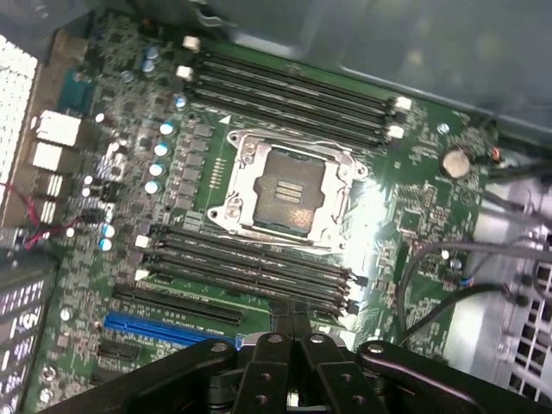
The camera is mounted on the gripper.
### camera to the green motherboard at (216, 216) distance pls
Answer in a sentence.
Seen from the camera, the green motherboard at (216, 216) lies at a depth of 0.242 m.

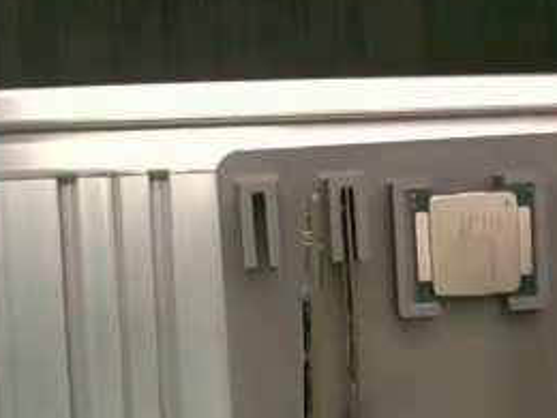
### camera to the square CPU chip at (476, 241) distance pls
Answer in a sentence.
Seen from the camera, the square CPU chip at (476, 241) lies at a depth of 0.351 m.

